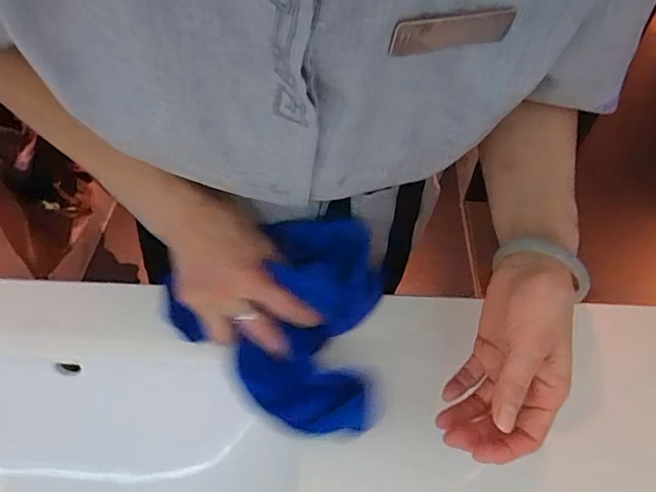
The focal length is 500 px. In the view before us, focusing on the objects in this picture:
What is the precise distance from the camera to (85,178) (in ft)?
3.558

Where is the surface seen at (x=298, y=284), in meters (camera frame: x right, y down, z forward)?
(-0.027, 0.035, 0.461)

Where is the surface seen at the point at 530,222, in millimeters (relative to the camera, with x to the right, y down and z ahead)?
(151, -17, 360)

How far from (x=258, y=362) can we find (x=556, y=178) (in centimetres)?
28.8

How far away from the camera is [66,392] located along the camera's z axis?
0.565 m

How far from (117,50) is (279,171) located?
0.353 ft

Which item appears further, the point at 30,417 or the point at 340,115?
the point at 30,417

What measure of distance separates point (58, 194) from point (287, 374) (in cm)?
82.3

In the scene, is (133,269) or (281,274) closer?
(281,274)

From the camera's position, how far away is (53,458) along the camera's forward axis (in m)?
0.530

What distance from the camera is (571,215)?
1.168 ft

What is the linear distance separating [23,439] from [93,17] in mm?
469

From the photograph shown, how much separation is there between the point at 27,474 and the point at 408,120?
0.517 m

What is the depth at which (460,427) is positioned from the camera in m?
0.335

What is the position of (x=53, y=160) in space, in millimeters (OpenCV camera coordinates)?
(-543, -170, 1022)

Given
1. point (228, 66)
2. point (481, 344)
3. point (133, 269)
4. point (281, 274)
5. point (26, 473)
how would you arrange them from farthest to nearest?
point (133, 269), point (26, 473), point (281, 274), point (481, 344), point (228, 66)

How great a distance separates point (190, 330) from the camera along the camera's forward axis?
17.79 inches

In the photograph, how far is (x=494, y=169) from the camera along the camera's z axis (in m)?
0.404

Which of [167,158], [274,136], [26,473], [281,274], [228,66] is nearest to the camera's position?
[228,66]

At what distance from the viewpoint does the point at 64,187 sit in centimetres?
104.0

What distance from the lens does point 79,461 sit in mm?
534

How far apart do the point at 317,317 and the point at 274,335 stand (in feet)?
0.144

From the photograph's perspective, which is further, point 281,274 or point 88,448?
point 88,448
